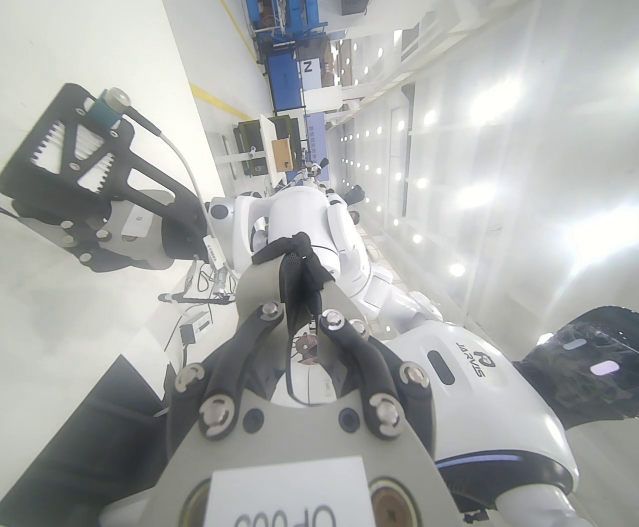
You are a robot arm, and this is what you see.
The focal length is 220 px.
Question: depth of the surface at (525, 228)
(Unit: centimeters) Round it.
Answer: Looks like 344 cm.

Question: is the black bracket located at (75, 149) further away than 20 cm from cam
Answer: no

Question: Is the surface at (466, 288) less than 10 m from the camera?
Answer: yes

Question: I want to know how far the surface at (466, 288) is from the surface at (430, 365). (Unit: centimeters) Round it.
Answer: About 518 cm.

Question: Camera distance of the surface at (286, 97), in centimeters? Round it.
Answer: It's roughly 563 cm from the lens.

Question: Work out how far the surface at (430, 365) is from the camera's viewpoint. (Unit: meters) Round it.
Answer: Roughly 0.44 m from the viewpoint.

